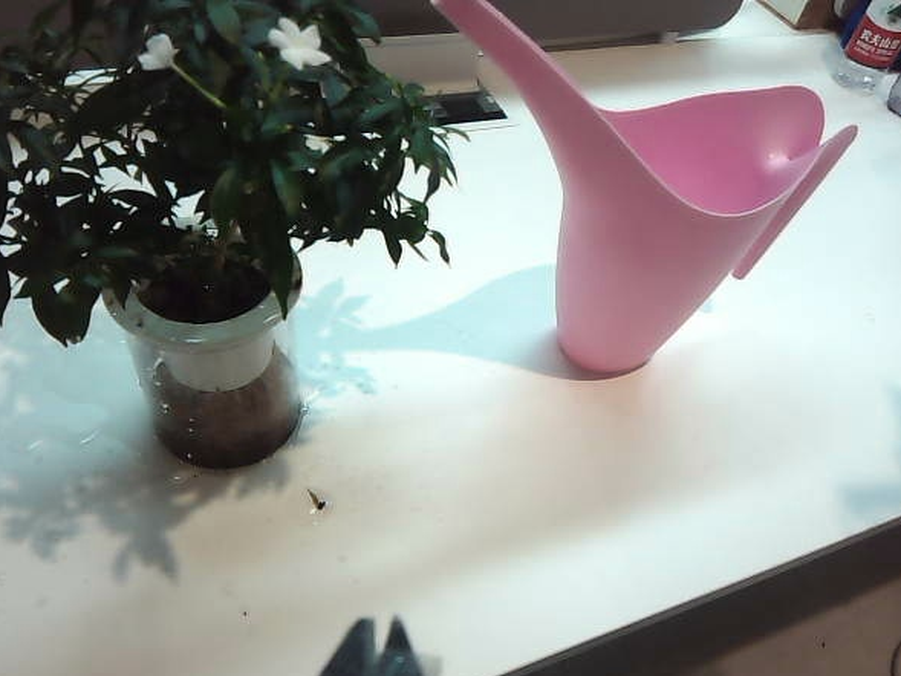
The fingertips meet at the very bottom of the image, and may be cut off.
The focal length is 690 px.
### Which way is the watering can, left or right of the gripper jaws?
right

### What's the forward offset of the watering can from the fingertips along the tool axis (m)? Digits only.
0.337

